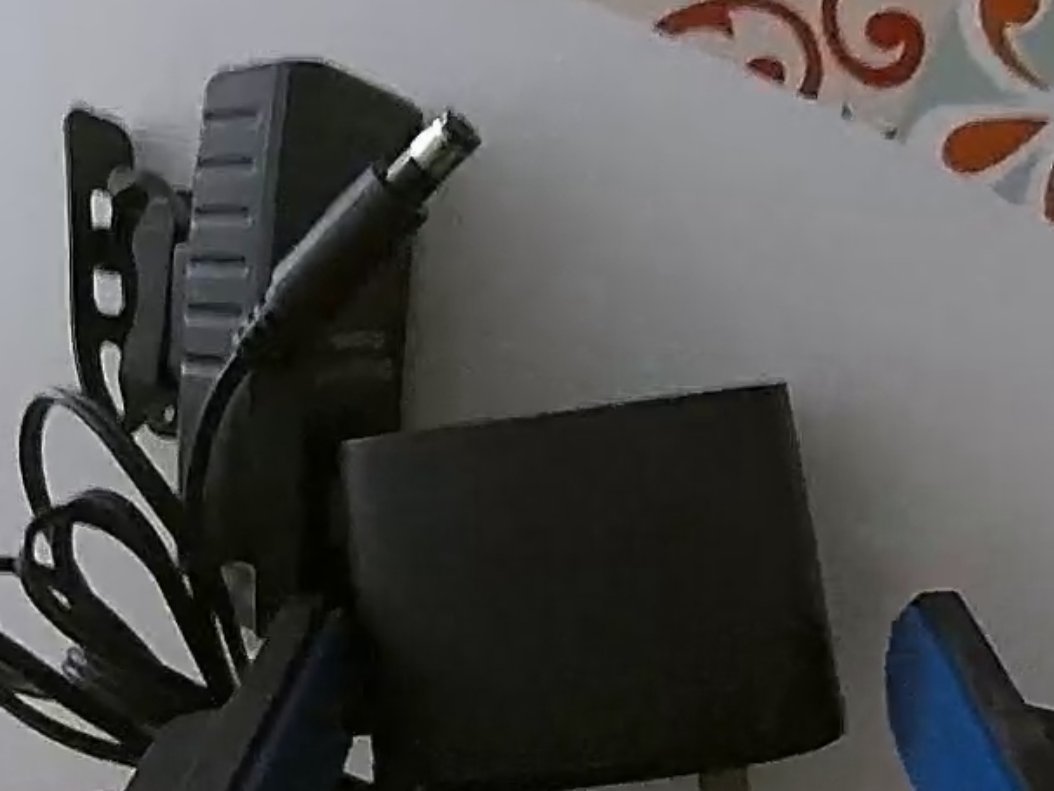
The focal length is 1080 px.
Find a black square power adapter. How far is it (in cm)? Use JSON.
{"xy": [597, 581], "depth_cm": 11.1}
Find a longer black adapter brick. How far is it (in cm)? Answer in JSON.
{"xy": [233, 197], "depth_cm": 12.1}
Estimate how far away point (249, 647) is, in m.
0.125
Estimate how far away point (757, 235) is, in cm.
13.7
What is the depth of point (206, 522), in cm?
11.8
